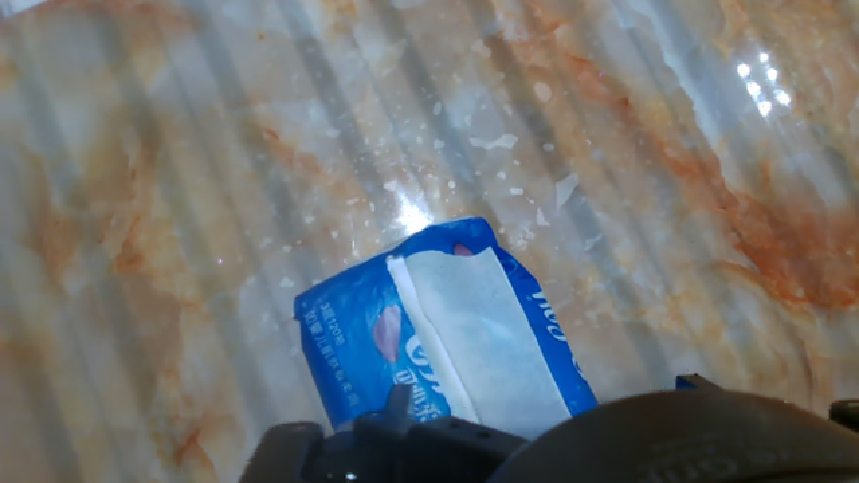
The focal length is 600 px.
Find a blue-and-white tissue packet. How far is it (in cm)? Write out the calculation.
Pixel: (431, 319)
Edge pixels: (326, 409), (545, 300)
Apparent size = sqrt((545 - 326)**2 + (409 - 300)**2) = 245 px
Physical size ~ 10.5 cm
Distance from the camera = focal length * physical size / apparent size = 600 * 10.5 / 245 = 25.7 cm
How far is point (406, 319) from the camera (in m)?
0.24
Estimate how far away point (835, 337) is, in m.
0.30
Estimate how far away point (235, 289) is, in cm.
29.6
